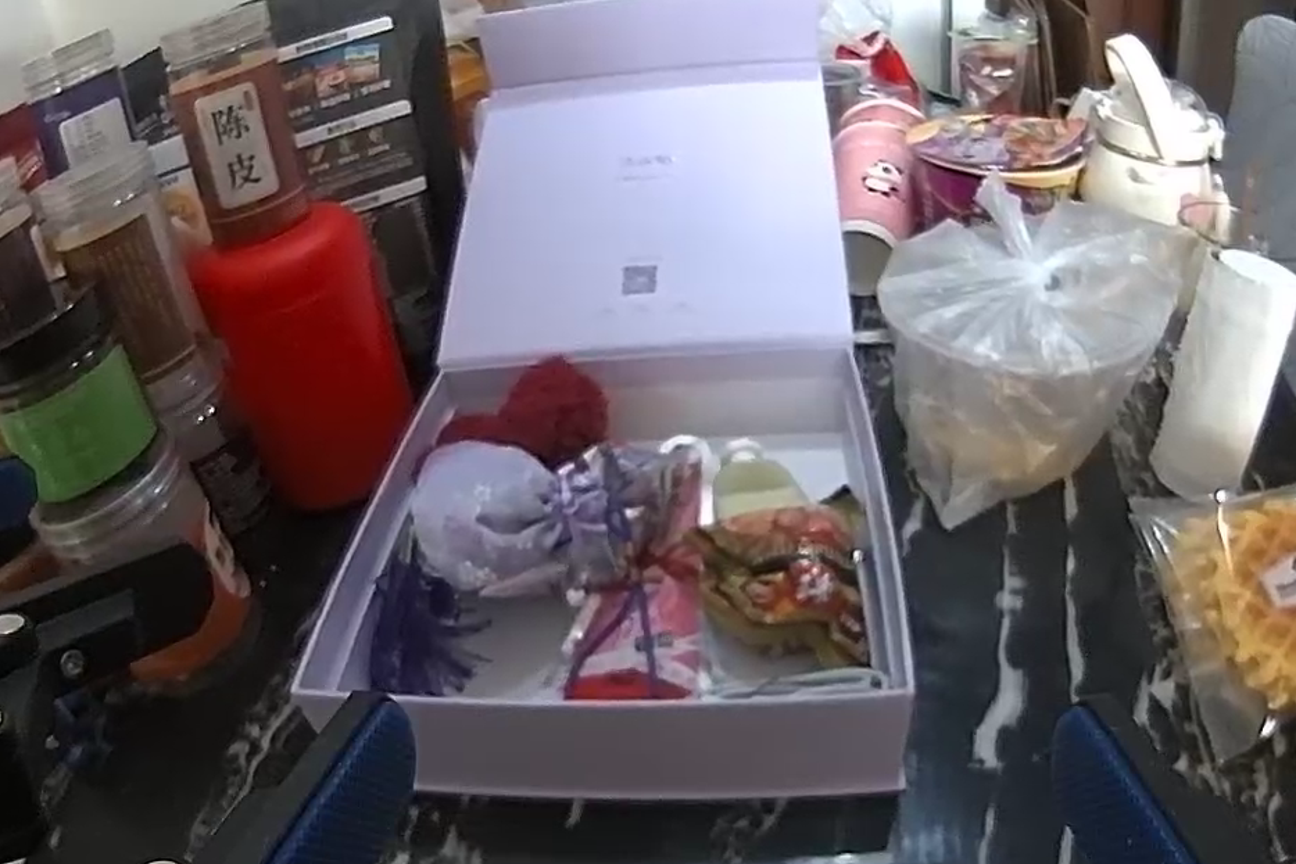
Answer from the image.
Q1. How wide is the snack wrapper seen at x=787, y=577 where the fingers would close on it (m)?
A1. 0.061 m

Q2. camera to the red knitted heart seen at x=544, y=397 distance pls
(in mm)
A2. 397 mm

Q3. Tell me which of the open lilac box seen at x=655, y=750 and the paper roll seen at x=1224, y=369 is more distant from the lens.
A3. the paper roll

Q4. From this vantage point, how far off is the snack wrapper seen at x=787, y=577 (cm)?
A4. 32.1 cm

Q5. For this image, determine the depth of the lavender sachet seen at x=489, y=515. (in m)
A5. 0.312 m

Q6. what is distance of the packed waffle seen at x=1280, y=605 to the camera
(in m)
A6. 0.280 m

